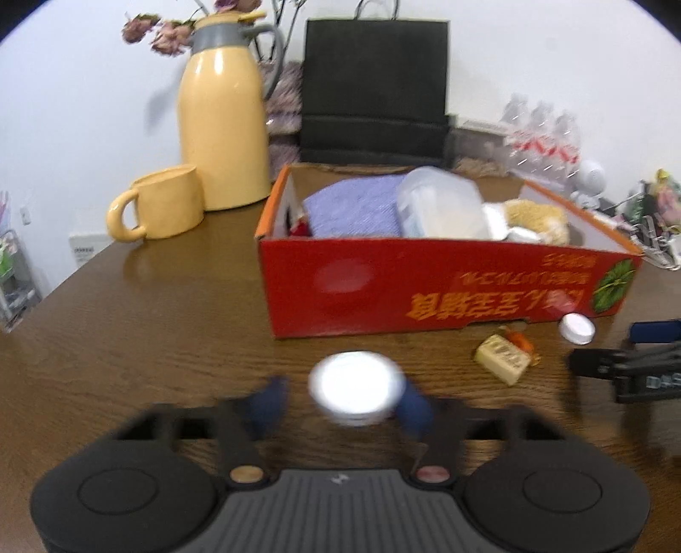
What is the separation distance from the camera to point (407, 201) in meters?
0.210

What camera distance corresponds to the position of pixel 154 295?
0.806 feet

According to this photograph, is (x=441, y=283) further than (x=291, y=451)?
Yes

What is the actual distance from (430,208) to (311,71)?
16.72 inches

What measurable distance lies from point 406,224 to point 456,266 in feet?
0.175

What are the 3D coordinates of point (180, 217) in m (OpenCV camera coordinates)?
(-0.202, -0.114, 0.350)

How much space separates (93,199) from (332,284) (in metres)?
1.030

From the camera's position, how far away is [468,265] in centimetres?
17.5

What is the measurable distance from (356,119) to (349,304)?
0.429 metres

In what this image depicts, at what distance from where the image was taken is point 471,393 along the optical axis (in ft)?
0.543

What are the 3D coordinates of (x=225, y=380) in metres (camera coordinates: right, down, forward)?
(-0.067, 0.043, 0.172)

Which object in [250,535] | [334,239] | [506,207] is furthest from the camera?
[506,207]

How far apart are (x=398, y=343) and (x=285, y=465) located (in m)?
0.104

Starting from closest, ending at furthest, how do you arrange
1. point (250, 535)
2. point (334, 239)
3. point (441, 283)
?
point (250, 535) < point (334, 239) < point (441, 283)

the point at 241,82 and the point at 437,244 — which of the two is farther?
the point at 241,82

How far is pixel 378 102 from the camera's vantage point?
17.67 inches

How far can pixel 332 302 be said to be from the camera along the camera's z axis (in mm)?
185

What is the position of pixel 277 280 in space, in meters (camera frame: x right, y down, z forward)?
(-0.035, -0.015, 0.172)

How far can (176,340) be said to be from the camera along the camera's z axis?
0.200 meters

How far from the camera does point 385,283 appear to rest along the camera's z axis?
17.9cm

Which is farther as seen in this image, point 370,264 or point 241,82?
point 241,82

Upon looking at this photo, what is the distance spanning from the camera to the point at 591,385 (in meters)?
0.162

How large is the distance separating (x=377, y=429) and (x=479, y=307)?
109mm
